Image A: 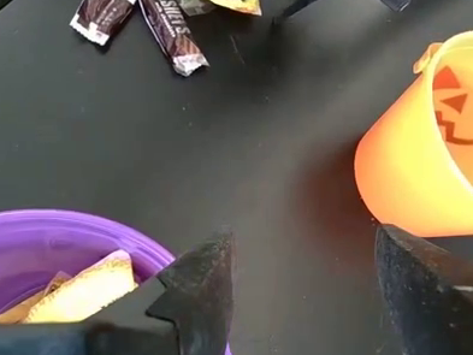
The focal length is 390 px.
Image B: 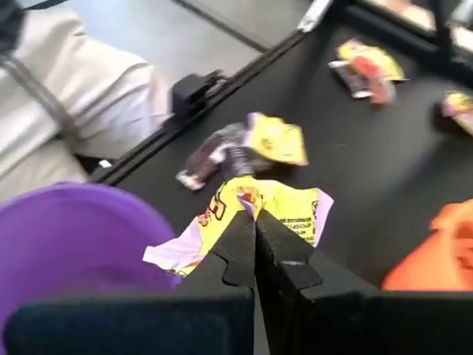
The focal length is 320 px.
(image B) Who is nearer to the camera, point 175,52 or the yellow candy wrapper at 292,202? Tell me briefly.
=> The yellow candy wrapper at 292,202 is closest.
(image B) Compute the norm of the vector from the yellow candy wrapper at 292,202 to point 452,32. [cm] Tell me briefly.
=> Best guess: 61.3 centimeters.
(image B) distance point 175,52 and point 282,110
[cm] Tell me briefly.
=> It comes to 149.5 centimeters.
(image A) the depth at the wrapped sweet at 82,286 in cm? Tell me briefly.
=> That's 14.6 centimeters.
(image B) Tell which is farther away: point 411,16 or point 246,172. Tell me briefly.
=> Point 411,16, I'd say.
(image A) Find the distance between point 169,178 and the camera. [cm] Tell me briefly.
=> 29.0 centimeters.
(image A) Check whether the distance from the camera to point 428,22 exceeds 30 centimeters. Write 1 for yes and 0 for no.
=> 1
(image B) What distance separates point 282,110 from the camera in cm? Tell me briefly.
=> Looks like 45.9 centimeters.
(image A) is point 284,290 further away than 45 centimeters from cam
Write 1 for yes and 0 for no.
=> 0
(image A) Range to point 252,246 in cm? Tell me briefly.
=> The camera is 29.0 centimeters from point 252,246.
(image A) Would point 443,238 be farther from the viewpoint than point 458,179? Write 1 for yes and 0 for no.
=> 1
